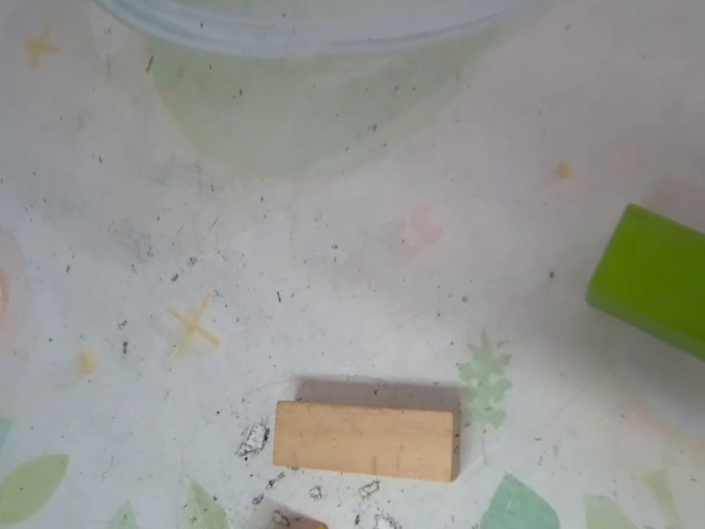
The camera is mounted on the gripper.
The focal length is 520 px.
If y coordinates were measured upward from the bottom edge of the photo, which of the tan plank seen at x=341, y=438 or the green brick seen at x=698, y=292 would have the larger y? the green brick
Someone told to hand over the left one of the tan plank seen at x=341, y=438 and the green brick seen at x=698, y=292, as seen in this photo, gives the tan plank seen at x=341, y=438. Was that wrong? no
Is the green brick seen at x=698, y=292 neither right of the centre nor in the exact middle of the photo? no
